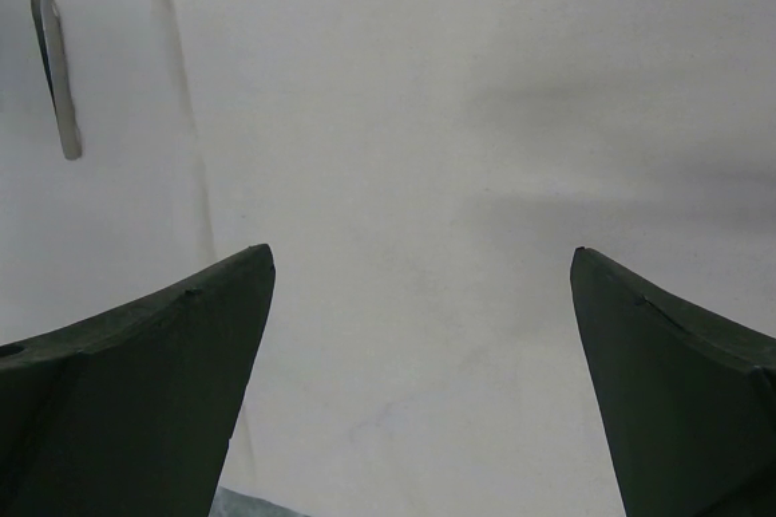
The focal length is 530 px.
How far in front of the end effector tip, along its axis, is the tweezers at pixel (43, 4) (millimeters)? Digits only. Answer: 191
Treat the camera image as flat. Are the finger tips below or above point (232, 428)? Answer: above
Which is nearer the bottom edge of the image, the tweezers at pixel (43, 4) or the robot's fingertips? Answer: the robot's fingertips
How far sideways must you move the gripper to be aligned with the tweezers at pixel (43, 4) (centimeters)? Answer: left by 22.2
